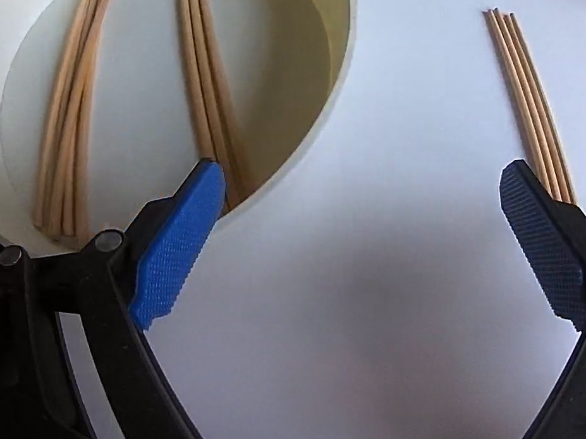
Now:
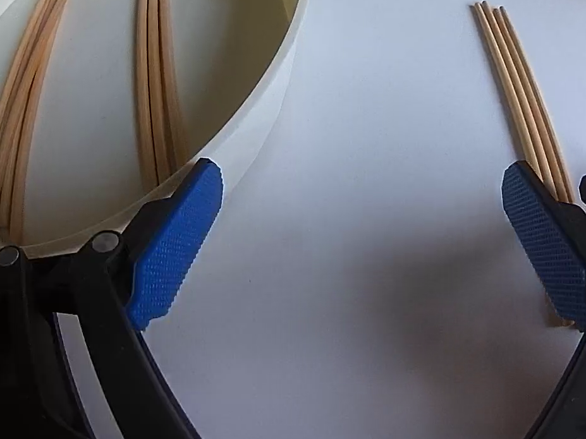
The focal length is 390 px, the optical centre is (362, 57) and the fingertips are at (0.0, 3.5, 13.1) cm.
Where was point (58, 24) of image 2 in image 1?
[100, 31]
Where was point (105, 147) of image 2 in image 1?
[166, 153]
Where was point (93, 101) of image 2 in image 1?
[147, 108]
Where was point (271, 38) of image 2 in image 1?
[312, 46]
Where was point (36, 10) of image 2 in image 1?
[77, 17]
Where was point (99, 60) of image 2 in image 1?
[147, 67]
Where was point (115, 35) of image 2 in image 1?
[159, 42]
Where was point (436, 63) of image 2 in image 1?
[454, 68]
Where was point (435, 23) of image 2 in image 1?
[452, 29]
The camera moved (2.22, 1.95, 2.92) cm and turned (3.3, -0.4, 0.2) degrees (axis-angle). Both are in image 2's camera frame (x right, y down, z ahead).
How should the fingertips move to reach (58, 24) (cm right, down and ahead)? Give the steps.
In image 1: (100, 31)
Lens distortion: too large to triangulate
Depth by eye ≈ 21.6 cm
Right of the camera ≈ -21.9 cm
Down from the camera ≈ -2.4 cm
Offset = (right, down, depth) - fingertips = (-21.9, -2.4, 21.6) - (0.0, 3.5, 13.1) = (-21.9, -5.9, 8.5) cm
Would closing now pinch that exact spot? no
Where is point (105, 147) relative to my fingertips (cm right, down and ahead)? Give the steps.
In image 1: (166, 153)
Lens distortion: too large to triangulate
Depth by eye ≈ 17.0 cm
Right of the camera ≈ -13.6 cm
Down from the camera ≈ 4.8 cm
Offset = (right, down, depth) - fingertips = (-13.6, 4.8, 17.0) - (0.0, 3.5, 13.1) = (-13.6, 1.3, 3.9) cm
Would closing now pinch that exact spot? no
